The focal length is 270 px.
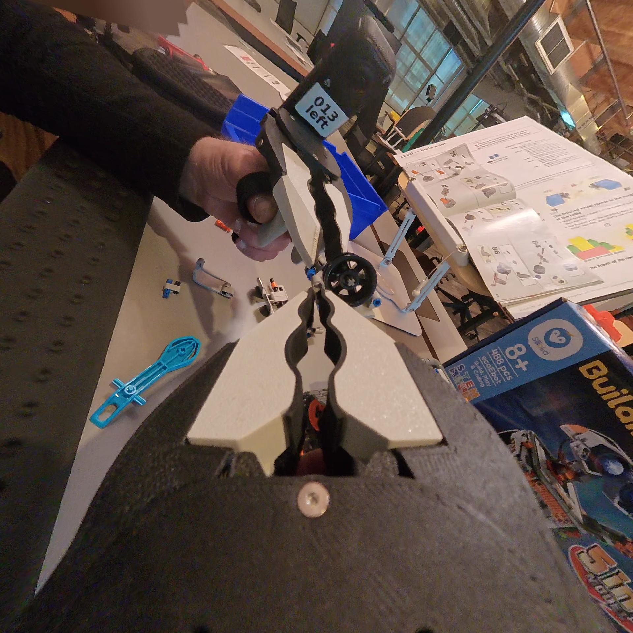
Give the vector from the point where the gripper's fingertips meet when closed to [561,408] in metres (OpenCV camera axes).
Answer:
(0.253, 0.111, 0.123)

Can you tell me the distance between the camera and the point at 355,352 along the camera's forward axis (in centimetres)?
9.0

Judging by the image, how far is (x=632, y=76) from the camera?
392.0 centimetres

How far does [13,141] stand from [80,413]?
1.996 ft

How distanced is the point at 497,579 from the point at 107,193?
39.3 centimetres

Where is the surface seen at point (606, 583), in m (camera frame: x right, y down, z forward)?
(0.253, 0.233, 0.231)

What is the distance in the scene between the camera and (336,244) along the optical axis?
0.19 meters

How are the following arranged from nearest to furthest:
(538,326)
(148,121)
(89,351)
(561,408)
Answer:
(89,351)
(148,121)
(561,408)
(538,326)

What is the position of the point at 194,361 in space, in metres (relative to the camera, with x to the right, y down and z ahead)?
(-0.117, 0.043, 0.254)

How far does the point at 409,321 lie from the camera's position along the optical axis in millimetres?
545

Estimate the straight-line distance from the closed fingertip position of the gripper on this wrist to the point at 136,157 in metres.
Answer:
0.26

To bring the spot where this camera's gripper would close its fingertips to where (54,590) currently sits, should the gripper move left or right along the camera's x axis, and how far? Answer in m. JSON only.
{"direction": "left", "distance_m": 0.042}

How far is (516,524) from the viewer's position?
0.163 feet

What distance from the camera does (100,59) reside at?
251 millimetres

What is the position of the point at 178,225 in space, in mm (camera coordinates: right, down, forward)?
(-178, -117, 343)

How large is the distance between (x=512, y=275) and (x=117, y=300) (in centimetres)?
45.4

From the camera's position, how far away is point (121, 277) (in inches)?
9.76

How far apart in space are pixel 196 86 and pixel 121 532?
28.61 inches

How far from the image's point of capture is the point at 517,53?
4.80 meters

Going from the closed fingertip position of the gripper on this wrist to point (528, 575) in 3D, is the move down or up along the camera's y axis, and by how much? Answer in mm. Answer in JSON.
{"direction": "down", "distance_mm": 55}

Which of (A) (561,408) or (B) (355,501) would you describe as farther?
(A) (561,408)

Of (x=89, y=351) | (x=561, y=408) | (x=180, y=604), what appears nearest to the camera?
(x=180, y=604)

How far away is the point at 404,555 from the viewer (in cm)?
4.3

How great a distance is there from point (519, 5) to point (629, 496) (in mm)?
6025

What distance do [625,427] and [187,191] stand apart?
18.49 inches
